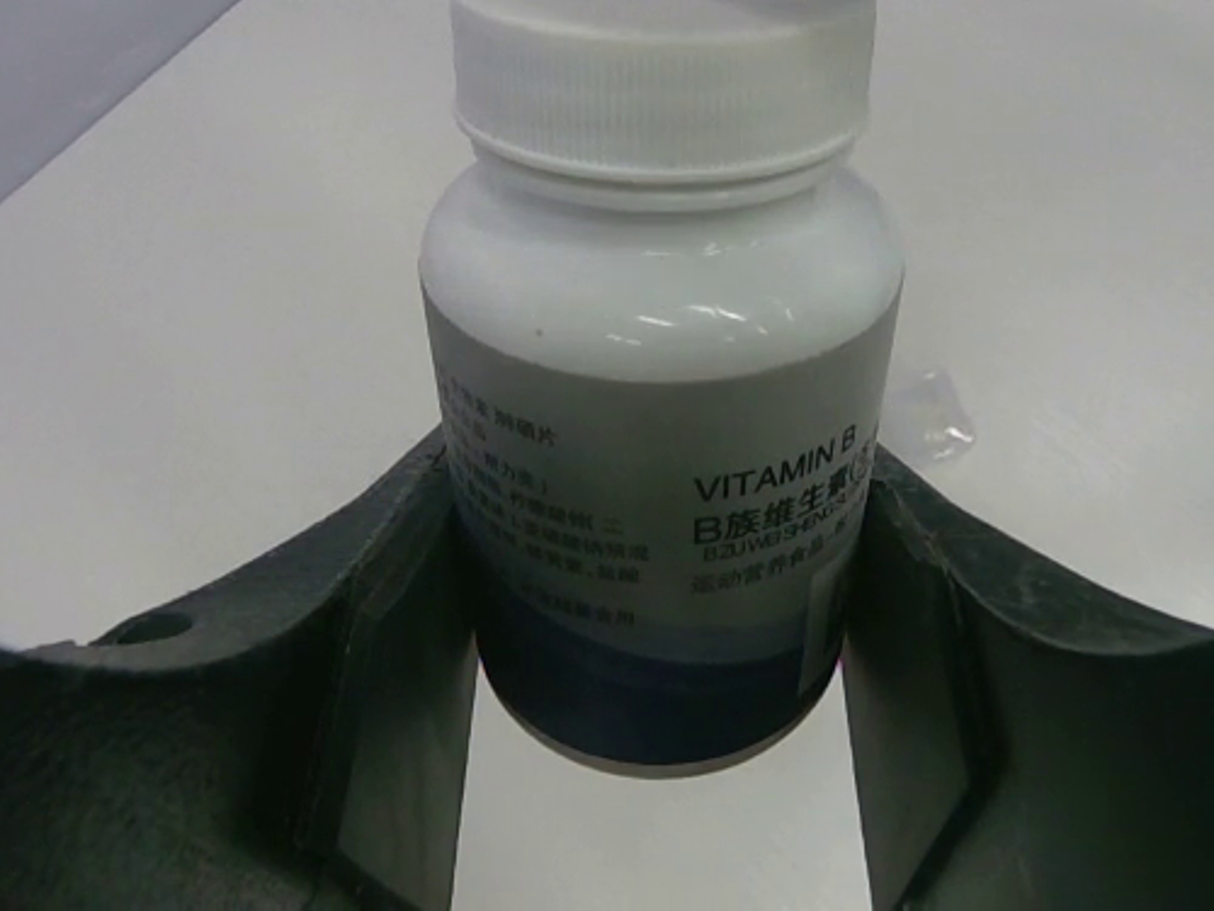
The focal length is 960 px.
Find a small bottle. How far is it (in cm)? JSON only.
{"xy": [661, 266], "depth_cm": 8.0}
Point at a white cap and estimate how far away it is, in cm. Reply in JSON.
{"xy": [617, 59], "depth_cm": 7.2}
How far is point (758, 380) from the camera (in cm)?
8.2
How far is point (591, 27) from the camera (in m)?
0.072
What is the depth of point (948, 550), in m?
0.093
